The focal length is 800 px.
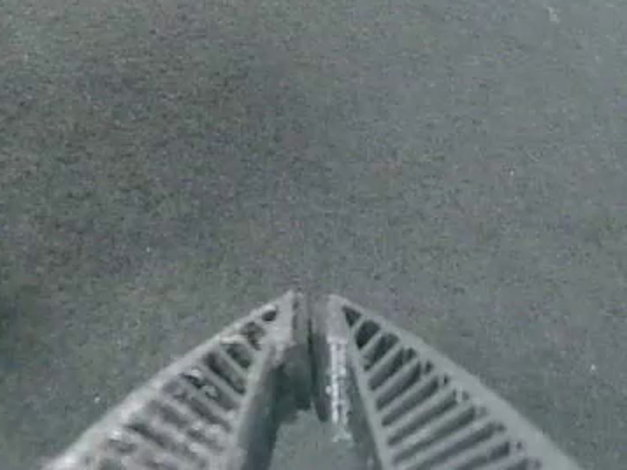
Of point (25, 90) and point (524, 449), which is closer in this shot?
point (524, 449)

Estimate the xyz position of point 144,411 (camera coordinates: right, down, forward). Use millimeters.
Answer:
(-22, 23, 107)

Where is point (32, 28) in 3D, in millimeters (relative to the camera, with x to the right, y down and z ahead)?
(-94, -70, 272)

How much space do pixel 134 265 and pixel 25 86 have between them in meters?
0.07

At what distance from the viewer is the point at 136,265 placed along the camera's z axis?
23.2 centimetres

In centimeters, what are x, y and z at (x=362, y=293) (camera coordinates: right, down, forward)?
(1.5, 1.7, 23.7)

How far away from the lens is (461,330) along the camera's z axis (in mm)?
236

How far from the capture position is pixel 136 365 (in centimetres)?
21.7

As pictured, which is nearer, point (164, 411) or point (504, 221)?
point (164, 411)

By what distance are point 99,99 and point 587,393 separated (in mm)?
176

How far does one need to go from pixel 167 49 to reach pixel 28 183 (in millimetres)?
68

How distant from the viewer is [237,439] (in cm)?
10.3

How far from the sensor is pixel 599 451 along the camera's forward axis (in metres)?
0.22

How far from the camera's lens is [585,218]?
26.4 cm

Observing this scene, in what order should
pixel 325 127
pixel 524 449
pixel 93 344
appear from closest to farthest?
pixel 524 449, pixel 93 344, pixel 325 127

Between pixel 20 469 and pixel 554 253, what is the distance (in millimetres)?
165

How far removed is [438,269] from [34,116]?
13.4cm

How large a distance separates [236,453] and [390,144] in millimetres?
180

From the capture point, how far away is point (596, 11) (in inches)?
12.62

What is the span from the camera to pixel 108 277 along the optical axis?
0.752 ft

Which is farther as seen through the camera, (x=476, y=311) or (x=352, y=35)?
(x=352, y=35)

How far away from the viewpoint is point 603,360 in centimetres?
23.8

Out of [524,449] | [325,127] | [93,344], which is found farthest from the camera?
[325,127]
